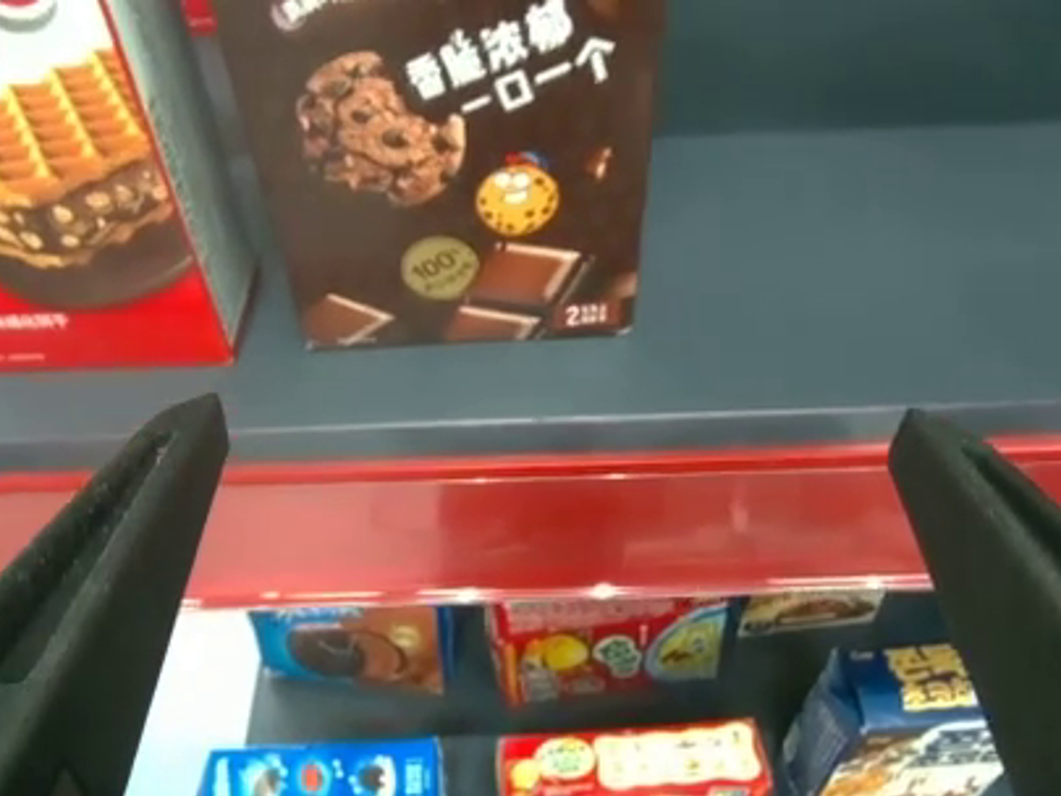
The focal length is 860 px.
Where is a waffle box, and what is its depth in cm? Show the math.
Position in the image: (451, 113)
Edges: (263, 175), (645, 175)
Size in the image = 645 - 263 = 382 px
Real size ≈ 8.3 cm
Depth = focal length · real size / size in the image = 860 · 8.3 / 382 = 18.7 cm
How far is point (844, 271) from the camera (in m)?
0.236
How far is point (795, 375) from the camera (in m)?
0.210
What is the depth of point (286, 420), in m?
0.203
